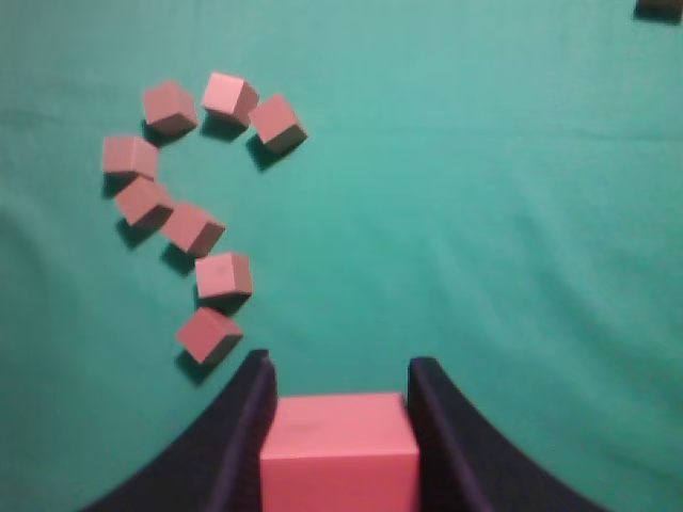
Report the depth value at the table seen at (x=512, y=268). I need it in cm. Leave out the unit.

36.4

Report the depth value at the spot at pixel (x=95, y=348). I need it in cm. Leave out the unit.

43.5

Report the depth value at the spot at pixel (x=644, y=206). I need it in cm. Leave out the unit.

34.7

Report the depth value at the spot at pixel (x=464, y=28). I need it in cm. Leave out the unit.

40.3

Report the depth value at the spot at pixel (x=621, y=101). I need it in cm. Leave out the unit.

36.2

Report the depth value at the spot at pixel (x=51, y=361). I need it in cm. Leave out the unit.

44.4

